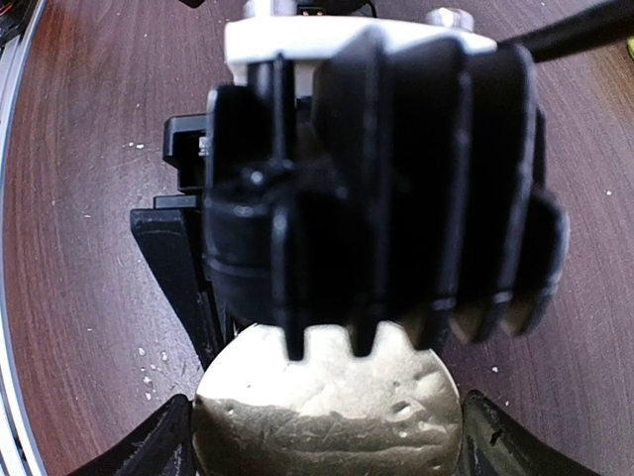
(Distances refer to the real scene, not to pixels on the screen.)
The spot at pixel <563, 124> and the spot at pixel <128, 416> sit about thirty-three centimetres from each other.
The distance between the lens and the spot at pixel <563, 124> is nineteen centimetres.
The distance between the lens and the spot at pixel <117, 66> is nineteen centimetres.
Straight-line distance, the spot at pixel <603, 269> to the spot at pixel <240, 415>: twenty-two centimetres.
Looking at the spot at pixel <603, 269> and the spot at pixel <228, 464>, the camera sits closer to the spot at pixel <228, 464>.
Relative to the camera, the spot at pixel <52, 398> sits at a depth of fourteen centimetres.
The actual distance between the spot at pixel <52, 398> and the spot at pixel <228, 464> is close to fifteen centimetres.
